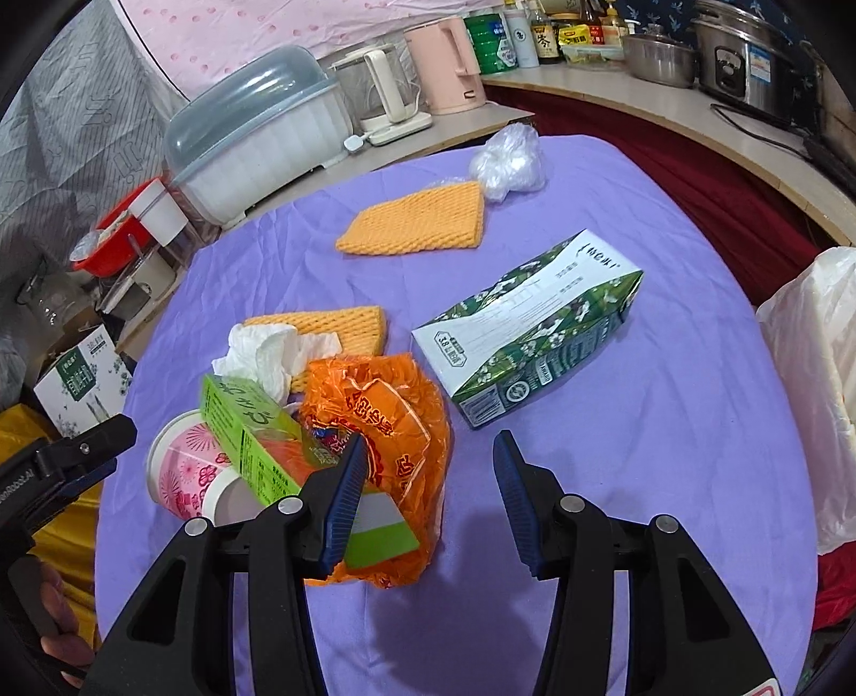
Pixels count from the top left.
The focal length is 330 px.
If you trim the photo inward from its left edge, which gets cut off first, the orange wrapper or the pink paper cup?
the pink paper cup
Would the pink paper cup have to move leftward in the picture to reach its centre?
no
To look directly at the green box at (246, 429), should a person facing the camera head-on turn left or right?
right
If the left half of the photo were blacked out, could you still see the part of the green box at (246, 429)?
no
